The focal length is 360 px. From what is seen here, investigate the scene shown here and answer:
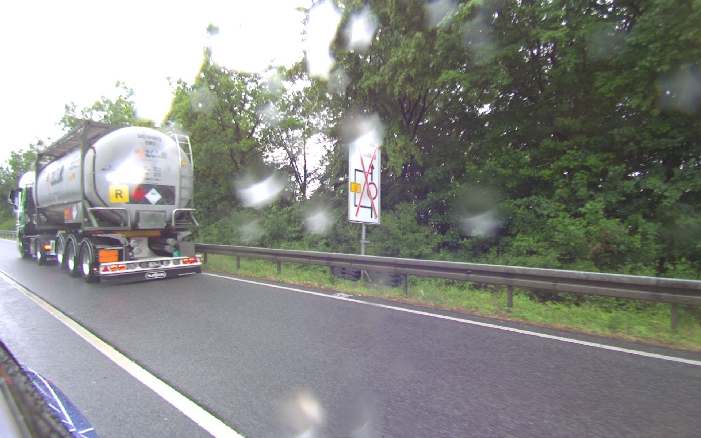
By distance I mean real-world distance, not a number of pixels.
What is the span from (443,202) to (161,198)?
715 centimetres

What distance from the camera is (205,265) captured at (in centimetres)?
895

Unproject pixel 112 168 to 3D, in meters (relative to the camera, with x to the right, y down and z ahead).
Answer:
(-4.90, -1.02, 7.70)

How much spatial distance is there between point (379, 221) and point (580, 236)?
172 inches

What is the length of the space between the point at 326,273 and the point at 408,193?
3.35 metres

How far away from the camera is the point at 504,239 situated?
9276 mm

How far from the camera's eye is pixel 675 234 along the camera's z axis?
6854 millimetres

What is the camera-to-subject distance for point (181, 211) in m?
8.69

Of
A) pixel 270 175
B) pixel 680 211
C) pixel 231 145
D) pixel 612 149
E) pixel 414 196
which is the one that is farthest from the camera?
pixel 270 175

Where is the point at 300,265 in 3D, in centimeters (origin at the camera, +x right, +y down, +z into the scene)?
(-133, 138, 1085)

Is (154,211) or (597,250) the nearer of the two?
(597,250)

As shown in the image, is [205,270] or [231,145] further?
[231,145]

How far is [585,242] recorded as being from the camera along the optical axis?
6780 millimetres

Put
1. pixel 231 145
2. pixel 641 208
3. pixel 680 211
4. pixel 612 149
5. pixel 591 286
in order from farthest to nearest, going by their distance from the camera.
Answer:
1. pixel 231 145
2. pixel 612 149
3. pixel 641 208
4. pixel 680 211
5. pixel 591 286

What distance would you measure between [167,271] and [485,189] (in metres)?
8.23

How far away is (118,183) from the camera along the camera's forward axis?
7.73m

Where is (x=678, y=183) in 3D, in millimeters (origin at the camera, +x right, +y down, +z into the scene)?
(6143, -622, 6721)

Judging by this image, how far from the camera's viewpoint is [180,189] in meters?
8.69

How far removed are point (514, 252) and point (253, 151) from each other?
46.5 feet

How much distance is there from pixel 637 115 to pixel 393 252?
614cm

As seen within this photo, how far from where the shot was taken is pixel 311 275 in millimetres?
9723

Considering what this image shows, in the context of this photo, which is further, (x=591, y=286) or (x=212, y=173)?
(x=212, y=173)

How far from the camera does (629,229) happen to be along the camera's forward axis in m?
6.87
